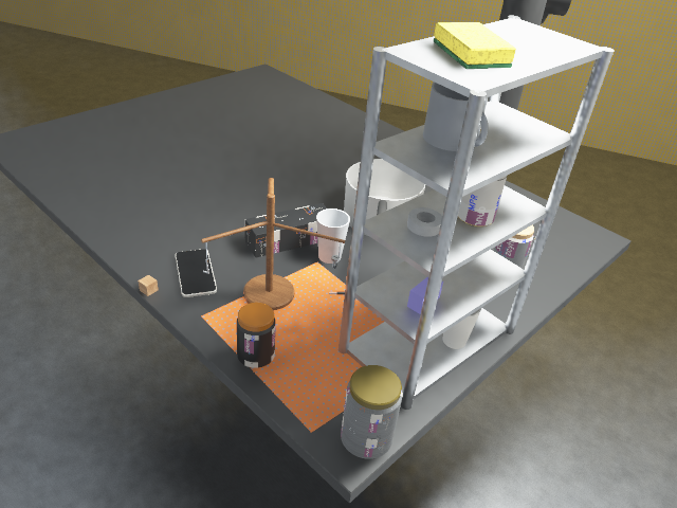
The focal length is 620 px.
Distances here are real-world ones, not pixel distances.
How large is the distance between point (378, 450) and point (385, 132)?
1.23m

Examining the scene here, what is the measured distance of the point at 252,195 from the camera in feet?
5.41

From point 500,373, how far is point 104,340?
1.36 metres

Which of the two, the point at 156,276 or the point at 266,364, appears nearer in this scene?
the point at 266,364

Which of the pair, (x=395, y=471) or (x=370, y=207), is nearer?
(x=370, y=207)

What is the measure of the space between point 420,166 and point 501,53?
0.622ft

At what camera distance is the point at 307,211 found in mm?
1491

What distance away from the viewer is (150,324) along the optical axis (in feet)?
7.12

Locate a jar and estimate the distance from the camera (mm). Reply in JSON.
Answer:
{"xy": [256, 334], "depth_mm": 1111}

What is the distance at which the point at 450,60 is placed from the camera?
33.35 inches

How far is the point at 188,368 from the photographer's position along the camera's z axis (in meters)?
2.02

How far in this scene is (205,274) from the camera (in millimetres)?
1362

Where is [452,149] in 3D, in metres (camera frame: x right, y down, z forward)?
(0.176, -0.161, 0.954)

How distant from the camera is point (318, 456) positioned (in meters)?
1.03

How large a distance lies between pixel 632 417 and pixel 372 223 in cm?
145.1

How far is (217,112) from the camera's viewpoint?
2.02 m

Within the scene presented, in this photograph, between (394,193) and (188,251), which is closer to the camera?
(188,251)

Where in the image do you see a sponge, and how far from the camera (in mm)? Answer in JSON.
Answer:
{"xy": [474, 46], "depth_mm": 820}

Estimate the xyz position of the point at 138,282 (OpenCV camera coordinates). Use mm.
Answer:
(-434, 61, 1336)
